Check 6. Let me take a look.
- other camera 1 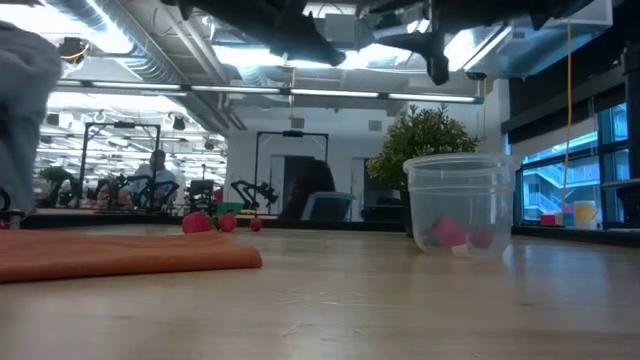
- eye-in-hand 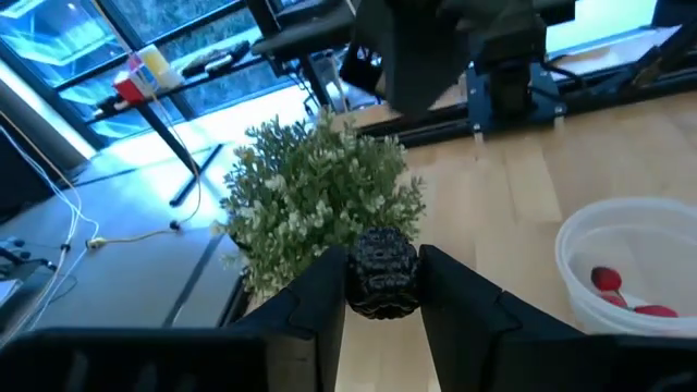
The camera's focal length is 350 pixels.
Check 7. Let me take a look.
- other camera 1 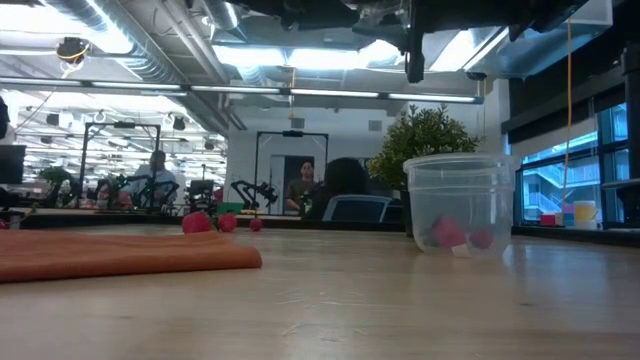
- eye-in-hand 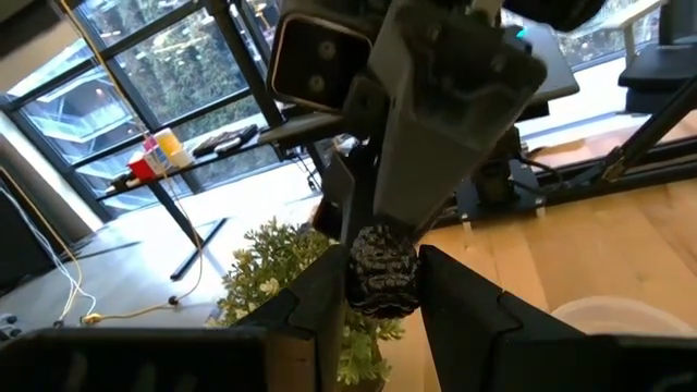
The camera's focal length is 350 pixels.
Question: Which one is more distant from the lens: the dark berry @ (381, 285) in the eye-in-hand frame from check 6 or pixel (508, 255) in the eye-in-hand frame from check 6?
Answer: pixel (508, 255) in the eye-in-hand frame from check 6

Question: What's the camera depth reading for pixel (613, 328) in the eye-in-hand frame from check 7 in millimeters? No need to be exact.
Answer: 283

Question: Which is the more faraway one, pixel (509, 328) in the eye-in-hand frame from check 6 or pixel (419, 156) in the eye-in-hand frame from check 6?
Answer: pixel (419, 156) in the eye-in-hand frame from check 6

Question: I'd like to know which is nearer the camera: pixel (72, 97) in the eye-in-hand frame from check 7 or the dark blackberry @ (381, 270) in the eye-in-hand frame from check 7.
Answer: dark blackberry @ (381, 270) in the eye-in-hand frame from check 7

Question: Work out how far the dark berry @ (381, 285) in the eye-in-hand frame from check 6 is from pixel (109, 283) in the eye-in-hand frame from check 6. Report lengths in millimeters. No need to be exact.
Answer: 2708

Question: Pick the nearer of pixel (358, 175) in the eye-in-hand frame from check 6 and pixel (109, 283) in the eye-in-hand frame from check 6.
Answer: pixel (358, 175) in the eye-in-hand frame from check 6

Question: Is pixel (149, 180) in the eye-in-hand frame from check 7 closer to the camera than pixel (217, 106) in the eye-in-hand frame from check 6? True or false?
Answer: true

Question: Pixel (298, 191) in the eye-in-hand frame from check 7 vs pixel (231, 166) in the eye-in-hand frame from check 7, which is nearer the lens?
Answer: pixel (298, 191) in the eye-in-hand frame from check 7

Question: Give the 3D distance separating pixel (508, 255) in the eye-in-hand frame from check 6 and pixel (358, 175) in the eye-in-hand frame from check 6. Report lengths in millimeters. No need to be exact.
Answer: 206

